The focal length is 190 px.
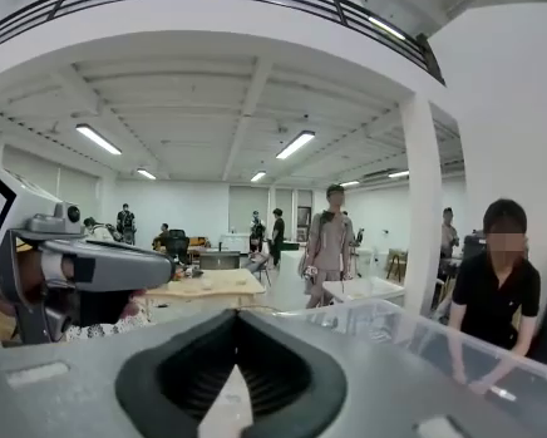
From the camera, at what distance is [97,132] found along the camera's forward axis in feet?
5.70

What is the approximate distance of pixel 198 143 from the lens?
332.3cm

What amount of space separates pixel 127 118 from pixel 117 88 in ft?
2.53

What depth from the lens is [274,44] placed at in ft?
3.58

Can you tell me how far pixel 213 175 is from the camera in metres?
4.96

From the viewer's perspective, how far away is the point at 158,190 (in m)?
4.70

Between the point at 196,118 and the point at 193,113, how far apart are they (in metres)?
0.15

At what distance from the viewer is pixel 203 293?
5.091ft

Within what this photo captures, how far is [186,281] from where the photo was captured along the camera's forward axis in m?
1.74

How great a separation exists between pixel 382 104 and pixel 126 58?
298.0 cm

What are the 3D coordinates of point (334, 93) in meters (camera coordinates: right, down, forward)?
(0.776, -1.483, 2.046)

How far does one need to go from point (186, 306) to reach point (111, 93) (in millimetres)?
3199

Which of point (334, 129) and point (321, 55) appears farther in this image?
point (334, 129)

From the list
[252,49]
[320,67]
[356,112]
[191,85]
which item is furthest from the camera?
[356,112]

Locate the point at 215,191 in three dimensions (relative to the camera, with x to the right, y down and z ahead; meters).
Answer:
(-1.647, -0.800, 5.189)

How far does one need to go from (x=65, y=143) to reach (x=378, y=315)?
4992 millimetres

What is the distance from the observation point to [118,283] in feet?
0.37

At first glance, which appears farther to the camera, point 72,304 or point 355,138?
point 355,138

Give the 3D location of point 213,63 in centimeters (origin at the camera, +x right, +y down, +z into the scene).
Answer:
(-51.1, -152.0, 146.9)

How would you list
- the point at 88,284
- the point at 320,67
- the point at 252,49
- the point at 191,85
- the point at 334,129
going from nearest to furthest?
the point at 88,284 → the point at 252,49 → the point at 320,67 → the point at 191,85 → the point at 334,129

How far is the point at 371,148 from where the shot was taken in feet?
11.90

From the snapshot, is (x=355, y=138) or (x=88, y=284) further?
(x=355, y=138)

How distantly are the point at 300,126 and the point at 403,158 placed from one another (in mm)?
2684
